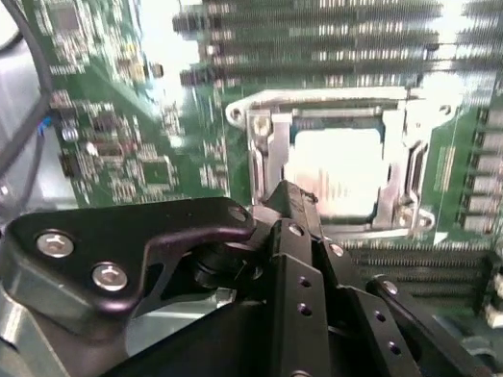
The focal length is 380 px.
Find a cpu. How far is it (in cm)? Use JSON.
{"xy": [349, 171], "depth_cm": 18.2}
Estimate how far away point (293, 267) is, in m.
0.096
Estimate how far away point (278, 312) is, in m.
0.078
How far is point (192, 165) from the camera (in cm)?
19.8
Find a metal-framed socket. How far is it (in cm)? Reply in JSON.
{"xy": [248, 140], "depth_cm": 18.3}
